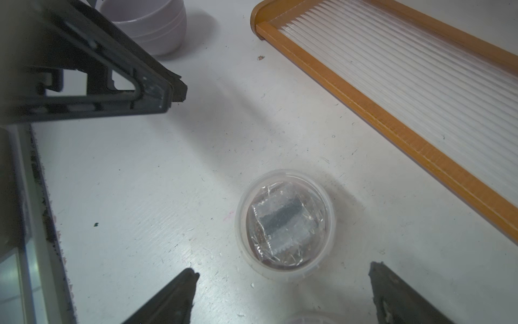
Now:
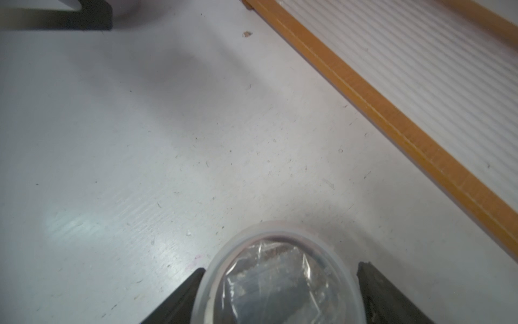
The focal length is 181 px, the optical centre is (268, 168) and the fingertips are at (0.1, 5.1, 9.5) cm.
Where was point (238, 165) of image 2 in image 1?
[258, 150]
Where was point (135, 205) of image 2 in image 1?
[186, 180]
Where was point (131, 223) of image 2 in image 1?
[184, 192]
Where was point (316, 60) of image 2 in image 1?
[312, 72]
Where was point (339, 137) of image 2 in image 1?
[332, 126]
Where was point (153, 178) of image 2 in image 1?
[197, 162]
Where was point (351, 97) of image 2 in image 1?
[339, 96]
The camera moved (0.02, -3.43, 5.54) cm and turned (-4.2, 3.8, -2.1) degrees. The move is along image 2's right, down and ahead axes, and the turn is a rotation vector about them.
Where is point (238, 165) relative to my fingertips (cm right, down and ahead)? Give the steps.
Match in image 1: (258, 150)
Lens distortion: small
Without the rotation = (258, 150) rotated by (4.2, -3.8, 2.1) degrees = (247, 136)
Shift in y = 136 - 165 = -29 px
Pixels from centre = 136 - 168 = -32 px
Depth = (focal length · move down - pixels from centre · move ahead) / shift = (181 · (-3.43) - (-32) · 5.54) / (-29) = (-620.83 - (-177.28)) / (-29) = -443.55 / (-29) = 15.3 cm
Right of the camera = (x - centre x) · depth / focal length = (238 - 268) · 15.3 / 181 = -2.5 cm
Down from the camera = (y - centre y) · depth / focal length = (165 - 168) · 15.3 / 181 = -0.3 cm
Offset = (right, down, depth) - fingertips = (-2.5, -0.3, 15.3) - (0.1, 5.1, 9.5) = (-2.6, -5.4, 5.8) cm
Is that point where the fingertips would close? no
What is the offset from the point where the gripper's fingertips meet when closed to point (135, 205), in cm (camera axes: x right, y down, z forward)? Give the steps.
Match in image 1: (186, 180)
Lens distortion: small
Without the rotation = (186, 180) rotated by (4.2, -3.8, 2.1) degrees = (171, 164)
Shift in y = 164 - 205 = -41 px
Pixels from centre = 164 - 168 = -4 px
Depth = (focal length · move down - pixels from centre · move ahead) / shift = (181 · (-3.43) - (-4) · 5.54) / (-41) = (-620.83 - (-22.16)) / (-41) = -598.67 / (-41) = 14.6 cm
Right of the camera ≈ -10.8 cm
Down from the camera ≈ 2.8 cm
Offset = (right, down, depth) - fingertips = (-10.8, 2.8, 14.6) - (0.1, 5.1, 9.5) = (-10.9, -2.3, 5.1) cm
Is that point where the fingertips would close? no
